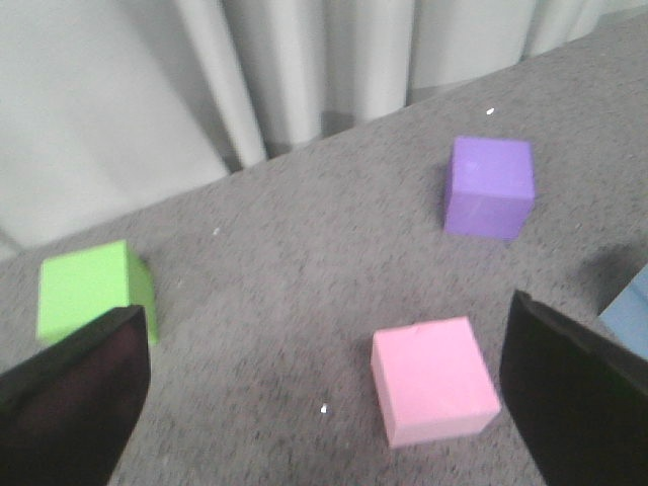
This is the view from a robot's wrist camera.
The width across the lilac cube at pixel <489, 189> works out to 6 centimeters.
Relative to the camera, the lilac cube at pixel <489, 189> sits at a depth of 38 centimeters.
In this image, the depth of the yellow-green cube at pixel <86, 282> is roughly 35 centimeters.
